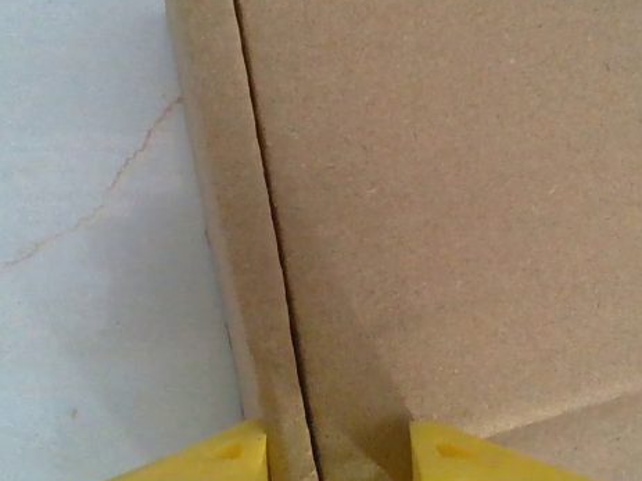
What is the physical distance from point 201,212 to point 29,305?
0.141ft

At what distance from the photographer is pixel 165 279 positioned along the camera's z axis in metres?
0.129

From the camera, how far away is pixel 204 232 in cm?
13.2

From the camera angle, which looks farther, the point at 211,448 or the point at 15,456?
the point at 15,456

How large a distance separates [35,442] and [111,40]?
93 mm

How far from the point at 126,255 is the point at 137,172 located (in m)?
0.019

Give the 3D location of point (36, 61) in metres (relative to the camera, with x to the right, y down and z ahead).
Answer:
(-0.063, -0.040, 0.122)

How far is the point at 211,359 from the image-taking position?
0.432 feet

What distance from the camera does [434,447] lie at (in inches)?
3.14

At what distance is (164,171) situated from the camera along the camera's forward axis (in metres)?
0.129

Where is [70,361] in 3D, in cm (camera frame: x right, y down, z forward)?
(-5.7, 2.7, 12.4)

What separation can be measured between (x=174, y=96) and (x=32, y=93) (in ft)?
0.099

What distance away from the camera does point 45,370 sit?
122 millimetres

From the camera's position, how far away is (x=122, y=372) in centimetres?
12.6

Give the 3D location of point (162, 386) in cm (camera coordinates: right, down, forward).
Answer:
(-3.7, 3.4, 12.9)

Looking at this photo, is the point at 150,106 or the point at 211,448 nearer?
the point at 211,448

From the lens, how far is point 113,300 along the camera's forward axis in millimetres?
126

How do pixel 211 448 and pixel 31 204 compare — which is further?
pixel 31 204

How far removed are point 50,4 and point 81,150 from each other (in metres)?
0.033

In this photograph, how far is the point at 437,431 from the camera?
0.279 feet

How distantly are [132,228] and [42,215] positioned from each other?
0.019 m
